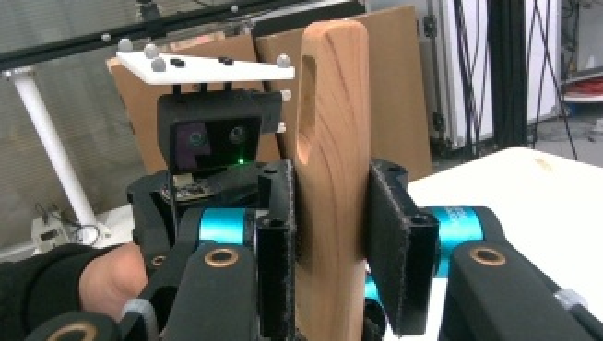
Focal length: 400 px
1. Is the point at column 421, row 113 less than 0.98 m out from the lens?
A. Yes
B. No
B
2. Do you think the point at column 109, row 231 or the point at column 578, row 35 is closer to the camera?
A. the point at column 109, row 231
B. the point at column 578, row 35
A
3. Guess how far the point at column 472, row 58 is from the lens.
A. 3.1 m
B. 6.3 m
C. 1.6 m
C
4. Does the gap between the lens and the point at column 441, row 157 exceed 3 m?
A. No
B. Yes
A
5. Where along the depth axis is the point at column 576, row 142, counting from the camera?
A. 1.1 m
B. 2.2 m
B
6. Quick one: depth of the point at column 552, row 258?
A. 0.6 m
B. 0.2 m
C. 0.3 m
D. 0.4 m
D
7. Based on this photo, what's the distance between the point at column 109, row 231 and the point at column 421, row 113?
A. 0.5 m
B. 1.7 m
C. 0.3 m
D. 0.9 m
B
